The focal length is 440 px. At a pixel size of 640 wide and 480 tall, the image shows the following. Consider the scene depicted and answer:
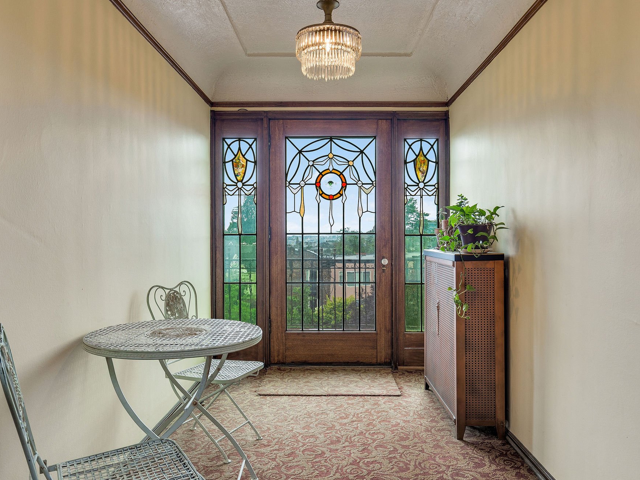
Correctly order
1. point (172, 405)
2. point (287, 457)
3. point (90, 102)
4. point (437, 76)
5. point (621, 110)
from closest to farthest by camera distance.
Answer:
point (621, 110), point (90, 102), point (287, 457), point (172, 405), point (437, 76)

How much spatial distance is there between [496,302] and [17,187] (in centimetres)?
267

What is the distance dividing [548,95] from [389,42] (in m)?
1.85

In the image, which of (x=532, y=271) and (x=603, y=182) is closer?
(x=603, y=182)

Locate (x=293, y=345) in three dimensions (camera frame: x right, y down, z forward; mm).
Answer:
(-272, 1080, 4521)

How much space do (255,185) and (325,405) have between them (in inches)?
88.3

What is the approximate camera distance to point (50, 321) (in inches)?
74.5

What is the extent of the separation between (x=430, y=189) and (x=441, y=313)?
1.68 metres

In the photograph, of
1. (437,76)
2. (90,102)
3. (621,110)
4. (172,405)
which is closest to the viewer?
(621,110)

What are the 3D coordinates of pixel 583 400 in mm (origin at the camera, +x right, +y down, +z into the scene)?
(1229, 747, 2043)

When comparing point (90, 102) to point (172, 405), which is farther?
point (172, 405)

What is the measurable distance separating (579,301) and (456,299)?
817mm

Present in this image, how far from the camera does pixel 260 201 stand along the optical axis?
4.49 metres

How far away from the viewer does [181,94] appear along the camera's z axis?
142 inches

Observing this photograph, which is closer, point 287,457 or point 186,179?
point 287,457

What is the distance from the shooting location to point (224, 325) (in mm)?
2472

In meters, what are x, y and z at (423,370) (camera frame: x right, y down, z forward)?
(1.03, 1.30, 4.37)

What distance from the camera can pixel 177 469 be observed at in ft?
5.35

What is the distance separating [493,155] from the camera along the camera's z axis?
10.6 ft

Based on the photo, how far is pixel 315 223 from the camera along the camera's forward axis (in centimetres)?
450

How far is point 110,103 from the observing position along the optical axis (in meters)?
2.42

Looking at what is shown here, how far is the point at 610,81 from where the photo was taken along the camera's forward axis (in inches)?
72.7

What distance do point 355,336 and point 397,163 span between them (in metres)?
1.81
